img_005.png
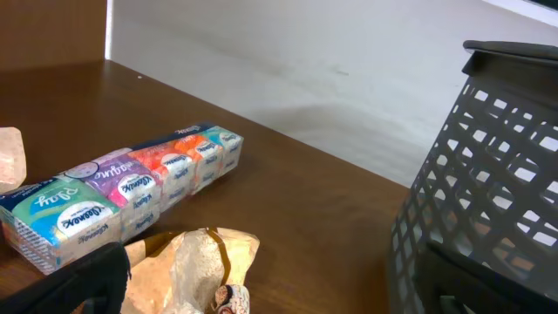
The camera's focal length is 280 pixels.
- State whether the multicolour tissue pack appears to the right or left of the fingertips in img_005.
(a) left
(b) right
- (a) left
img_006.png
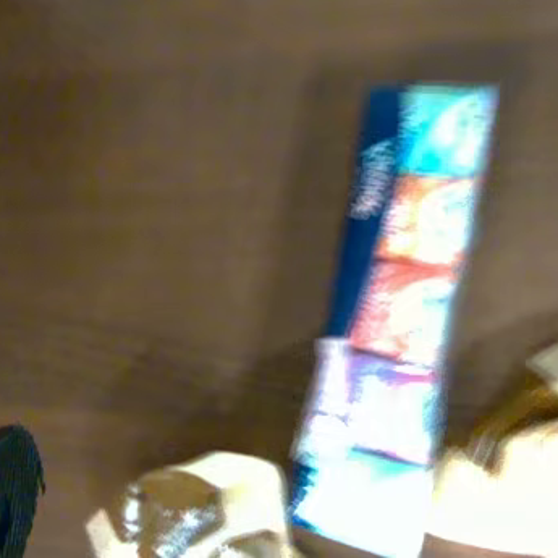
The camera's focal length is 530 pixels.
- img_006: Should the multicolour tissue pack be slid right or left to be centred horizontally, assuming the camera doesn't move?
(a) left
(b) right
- (a) left
